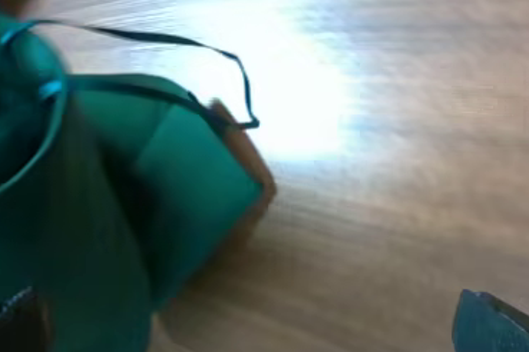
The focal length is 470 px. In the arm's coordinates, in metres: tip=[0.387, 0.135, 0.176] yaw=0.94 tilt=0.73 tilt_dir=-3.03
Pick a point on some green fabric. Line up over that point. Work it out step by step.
Green fabric: pixel (145, 143)
Spot straight below the gripper: (439, 231)
Gap right in the picture ≈ -0.206 m
Gap up in the picture ≈ 0.054 m
Picture right, in the arm's axes = (cos(yaw), sin(yaw)) = (cos(0.94), sin(0.94)) = (0.590, 0.808)
Picture up, in the arm's axes = (-sin(yaw), cos(yaw)) = (-0.808, 0.590)
Move = gap right * picture right + gap up * picture up = -0.206 * (0.590, 0.808) + 0.054 * (-0.808, 0.590) = (-0.165, -0.135) m
Target = tip + move = (0.387, 0.135) + (-0.165, -0.135) = (0.222, 0.000) m
Length of the move = sqrt((-0.165)^2 + (-0.135)^2) = 0.213 m
Lined up before moving (within 0.02 m)? 0.213 >= 0.02, so no
